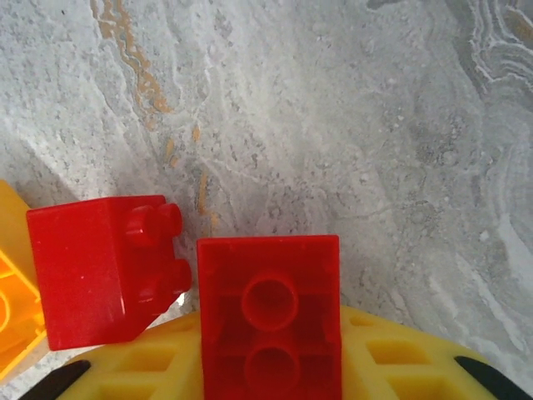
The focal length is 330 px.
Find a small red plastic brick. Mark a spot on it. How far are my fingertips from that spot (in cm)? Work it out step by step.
Where the fingertips would meet: pixel (271, 323), depth ≈ 9.3 cm
Small red plastic brick: pixel (268, 320), depth ≈ 7.0 cm
Ahead = object depth − fingertip depth = 7.0 − 9.3 = -2.3 cm
Right of the fingertips ≈ -0.1 cm
Down from the fingertips ≈ -0.9 cm
Straight-line distance = √(ahead² + right² + down²) = √((-2.3)² + (-0.1)² + (-0.9)²) = 2.5 cm
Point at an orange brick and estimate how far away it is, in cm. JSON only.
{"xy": [12, 312], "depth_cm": 8.1}
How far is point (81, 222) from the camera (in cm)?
6.9
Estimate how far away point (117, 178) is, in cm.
10.0
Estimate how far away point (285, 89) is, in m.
0.095
